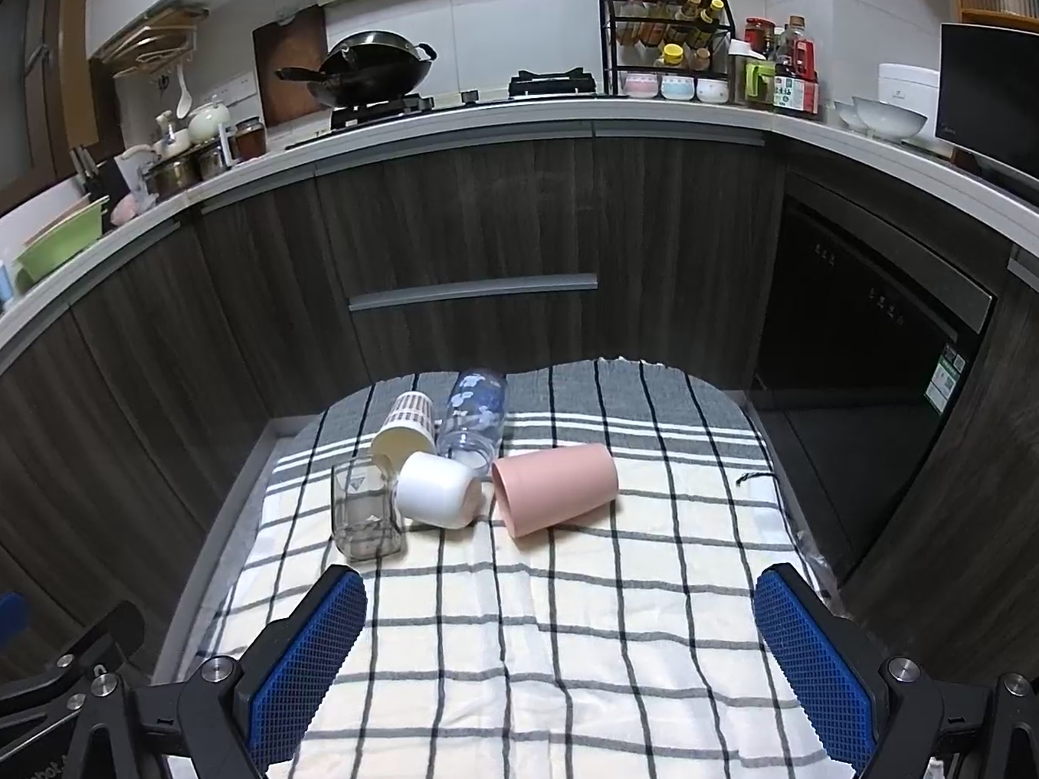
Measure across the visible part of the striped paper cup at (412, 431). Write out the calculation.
Real size ~ 9.4 cm
Opposite edges: (388, 471), (431, 400)
Size in pixels = sqrt((431 - 388)**2 + (471 - 400)**2) = 83 px
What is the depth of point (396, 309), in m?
1.052
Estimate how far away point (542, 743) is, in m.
0.293
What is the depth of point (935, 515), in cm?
47.8
